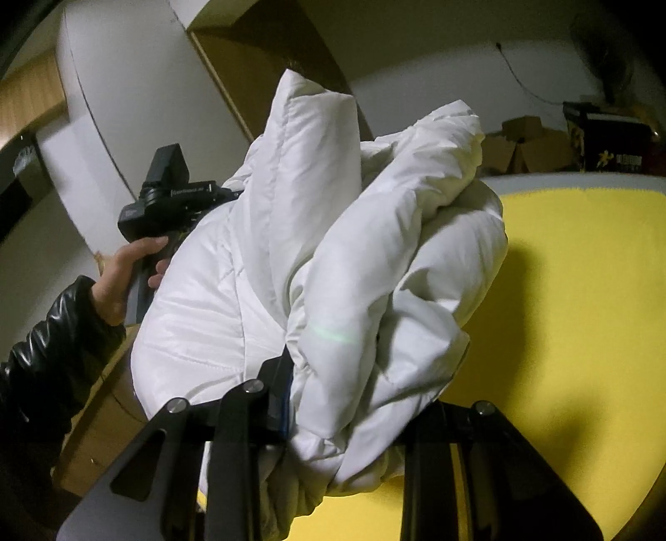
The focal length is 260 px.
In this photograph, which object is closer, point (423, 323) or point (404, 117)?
point (423, 323)

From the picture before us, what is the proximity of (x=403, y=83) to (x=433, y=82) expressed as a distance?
196 mm

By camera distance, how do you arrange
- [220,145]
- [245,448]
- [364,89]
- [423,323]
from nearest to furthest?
[245,448], [423,323], [220,145], [364,89]

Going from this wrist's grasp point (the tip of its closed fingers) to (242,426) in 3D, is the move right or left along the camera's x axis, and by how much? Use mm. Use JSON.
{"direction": "left", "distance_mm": 29}

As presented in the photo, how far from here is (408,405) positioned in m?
0.073

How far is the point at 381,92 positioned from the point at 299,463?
1.823 meters

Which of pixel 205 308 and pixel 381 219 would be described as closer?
pixel 381 219

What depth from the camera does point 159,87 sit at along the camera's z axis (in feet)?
1.943

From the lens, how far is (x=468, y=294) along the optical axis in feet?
0.292

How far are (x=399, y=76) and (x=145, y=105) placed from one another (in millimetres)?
1417

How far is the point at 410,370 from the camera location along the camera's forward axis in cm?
7.4

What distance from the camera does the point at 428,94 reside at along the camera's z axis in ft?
4.034

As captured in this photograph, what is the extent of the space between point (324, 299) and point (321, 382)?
0.084 feet

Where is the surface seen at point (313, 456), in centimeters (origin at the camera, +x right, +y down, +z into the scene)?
(-0.7, 6.1, 6.9)

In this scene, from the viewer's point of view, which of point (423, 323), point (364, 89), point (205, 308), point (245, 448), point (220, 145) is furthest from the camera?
point (364, 89)

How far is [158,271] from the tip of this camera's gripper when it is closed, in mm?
245

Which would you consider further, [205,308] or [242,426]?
[205,308]

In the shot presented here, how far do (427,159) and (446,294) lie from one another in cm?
5.3

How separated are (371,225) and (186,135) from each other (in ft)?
3.197

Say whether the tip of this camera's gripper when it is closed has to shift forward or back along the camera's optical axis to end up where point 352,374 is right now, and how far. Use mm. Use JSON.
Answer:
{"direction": "back", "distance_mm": 58}

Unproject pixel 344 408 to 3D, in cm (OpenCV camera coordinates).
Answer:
(0.3, 4.1, 7.0)

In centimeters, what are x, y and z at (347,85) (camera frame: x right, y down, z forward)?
(9.3, -128.5, 141.3)

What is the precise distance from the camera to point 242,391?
81mm

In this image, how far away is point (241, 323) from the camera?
13.1 centimetres

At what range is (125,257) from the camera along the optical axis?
22.9 centimetres

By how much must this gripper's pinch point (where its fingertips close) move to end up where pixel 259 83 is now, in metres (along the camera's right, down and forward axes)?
(-0.369, -0.980, 0.847)

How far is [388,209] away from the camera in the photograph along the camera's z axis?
3.24 inches
